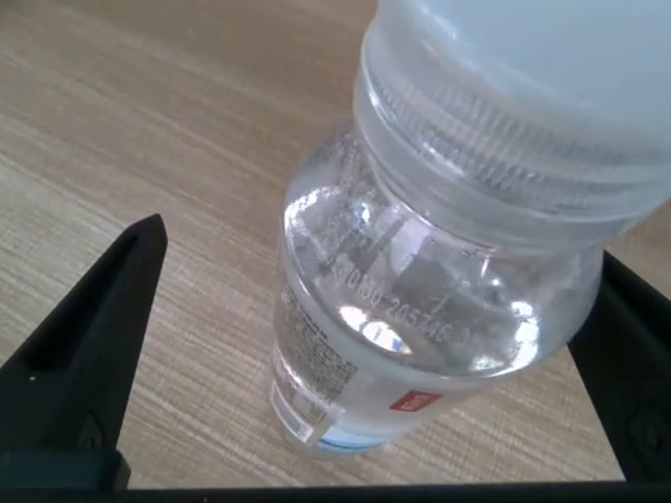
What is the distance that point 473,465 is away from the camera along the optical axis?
0.216 meters

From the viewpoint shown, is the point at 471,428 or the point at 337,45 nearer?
the point at 471,428

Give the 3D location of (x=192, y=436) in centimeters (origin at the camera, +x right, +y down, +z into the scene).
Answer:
(-6.4, 8.3, 19.9)

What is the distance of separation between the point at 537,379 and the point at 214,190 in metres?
0.202

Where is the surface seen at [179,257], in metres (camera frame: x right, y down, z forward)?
(-0.083, 0.003, 0.237)

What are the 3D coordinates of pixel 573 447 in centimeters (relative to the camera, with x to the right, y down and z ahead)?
(11.6, 9.6, 22.9)

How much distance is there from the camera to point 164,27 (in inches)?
12.11

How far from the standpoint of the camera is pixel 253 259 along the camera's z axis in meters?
0.243

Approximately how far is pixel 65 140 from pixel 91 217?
0.058m

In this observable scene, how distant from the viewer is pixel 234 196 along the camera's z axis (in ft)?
0.851

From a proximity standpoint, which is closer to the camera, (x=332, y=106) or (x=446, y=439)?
(x=446, y=439)

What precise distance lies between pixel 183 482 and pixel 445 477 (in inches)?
4.56

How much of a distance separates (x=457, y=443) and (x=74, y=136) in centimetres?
27.1

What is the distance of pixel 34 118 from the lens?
10.38 inches

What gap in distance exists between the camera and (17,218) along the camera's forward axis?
23.2cm

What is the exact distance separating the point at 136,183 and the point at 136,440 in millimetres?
139

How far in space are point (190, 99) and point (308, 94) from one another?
0.076m

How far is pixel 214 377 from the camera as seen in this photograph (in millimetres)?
213

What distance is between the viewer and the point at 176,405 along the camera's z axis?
20.4 cm

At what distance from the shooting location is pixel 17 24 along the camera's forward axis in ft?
0.962

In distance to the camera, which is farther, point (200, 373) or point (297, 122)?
point (297, 122)
